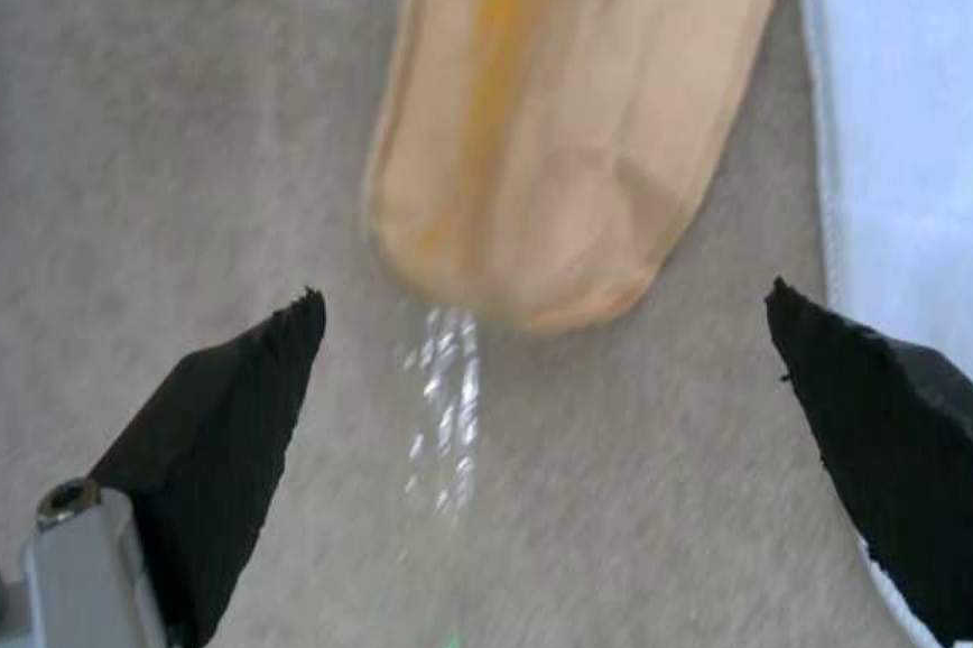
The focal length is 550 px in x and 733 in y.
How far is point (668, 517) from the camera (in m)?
0.232
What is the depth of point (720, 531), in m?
0.227
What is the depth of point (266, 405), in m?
0.100
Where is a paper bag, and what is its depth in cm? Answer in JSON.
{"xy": [571, 96], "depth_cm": 16.3}
